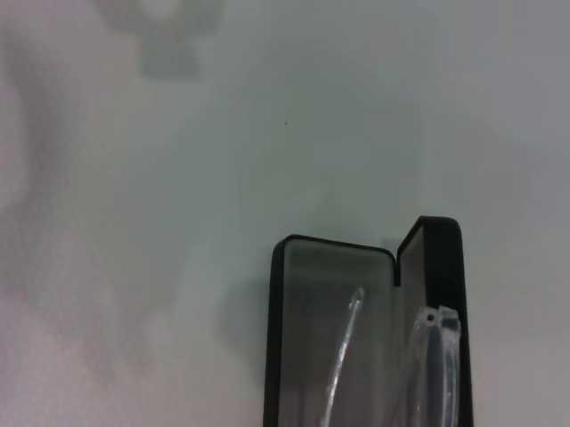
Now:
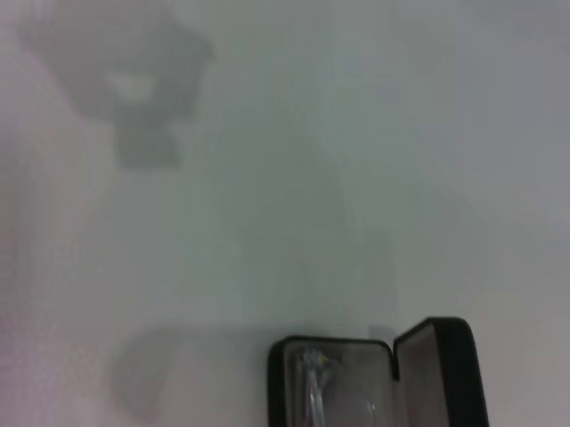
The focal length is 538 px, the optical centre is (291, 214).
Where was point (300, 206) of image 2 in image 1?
[324, 131]
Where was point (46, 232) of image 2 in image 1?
[85, 144]
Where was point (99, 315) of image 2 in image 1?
[130, 218]
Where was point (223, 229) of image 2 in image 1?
[246, 149]
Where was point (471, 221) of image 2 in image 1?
[507, 152]
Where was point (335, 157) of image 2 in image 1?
[363, 84]
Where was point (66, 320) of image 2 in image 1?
[101, 221]
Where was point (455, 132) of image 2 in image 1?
[498, 62]
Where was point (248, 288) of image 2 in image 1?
[268, 204]
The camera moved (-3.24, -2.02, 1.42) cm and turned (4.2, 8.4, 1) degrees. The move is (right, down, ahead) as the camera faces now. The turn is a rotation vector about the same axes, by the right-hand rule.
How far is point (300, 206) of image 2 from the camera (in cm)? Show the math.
Same point in image 1: (324, 131)
Lens distortion: small
With the camera's turn undone = (324, 131) rotated by (-4.2, -8.4, -1) degrees = (244, 171)
Parallax in x = 244 - 300 = -56 px
Pixels from centre = 244 - 291 = -47 px
Depth = (focal length · move right - pixels from centre · move ahead) / parallax = (538 · (-3.24) - (-47) · 1.42) / (-56) = (-1743.12 - (-66.74)) / (-56) = -1676.38 / (-56) = 29.9 cm
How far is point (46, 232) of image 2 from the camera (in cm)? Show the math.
Same point in image 1: (85, 144)
Lens distortion: small
With the camera's turn undone = (85, 144) rotated by (-4.2, -8.4, -1) degrees = (-11, 185)
Parallax in x = -11 - 46 = -57 px
Pixels from centre = -11 - 291 = -302 px
Depth = (focal length · move right - pixels from centre · move ahead) / parallax = (538 · (-3.24) - (-302) · 1.42) / (-57) = (-1743.12 - (-428.84)) / (-57) = -1314.28 / (-57) = 23.1 cm
